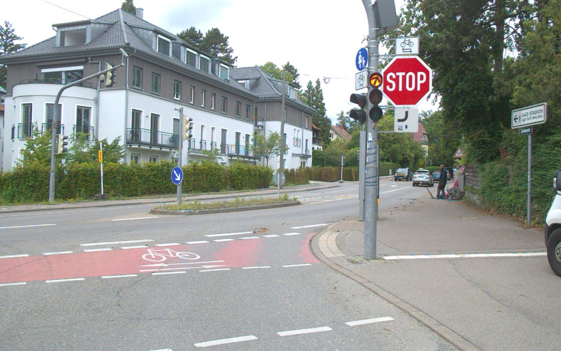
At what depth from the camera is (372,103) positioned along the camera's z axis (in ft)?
29.1

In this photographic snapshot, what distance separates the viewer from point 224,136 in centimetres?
4834

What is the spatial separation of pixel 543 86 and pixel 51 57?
3514 cm

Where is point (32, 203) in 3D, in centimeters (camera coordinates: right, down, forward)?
(-1216, 129, 2443)

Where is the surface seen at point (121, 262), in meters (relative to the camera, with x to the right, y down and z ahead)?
(-2.61, 1.37, 8.17)

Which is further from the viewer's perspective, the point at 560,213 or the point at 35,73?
the point at 35,73

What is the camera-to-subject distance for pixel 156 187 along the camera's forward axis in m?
30.2

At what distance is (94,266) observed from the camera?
25.9 ft

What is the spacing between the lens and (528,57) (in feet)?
46.5

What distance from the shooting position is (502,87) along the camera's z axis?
15.7 m

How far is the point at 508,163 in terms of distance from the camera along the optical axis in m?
16.6

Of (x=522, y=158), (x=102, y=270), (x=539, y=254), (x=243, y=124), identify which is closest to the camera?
(x=102, y=270)

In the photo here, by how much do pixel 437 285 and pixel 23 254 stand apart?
714 centimetres

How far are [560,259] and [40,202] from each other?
2403 centimetres

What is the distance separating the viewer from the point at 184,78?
137 ft

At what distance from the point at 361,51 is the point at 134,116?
2983cm

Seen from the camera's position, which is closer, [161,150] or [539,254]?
[539,254]

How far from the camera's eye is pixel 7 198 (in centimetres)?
2414

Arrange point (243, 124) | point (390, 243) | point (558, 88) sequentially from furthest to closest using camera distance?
point (243, 124)
point (558, 88)
point (390, 243)

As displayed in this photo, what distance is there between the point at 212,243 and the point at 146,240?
1.48m

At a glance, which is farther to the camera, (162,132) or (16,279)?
(162,132)

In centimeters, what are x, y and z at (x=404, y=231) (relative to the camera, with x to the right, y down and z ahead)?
(315, 136, 1248)

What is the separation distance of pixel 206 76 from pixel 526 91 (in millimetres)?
32584
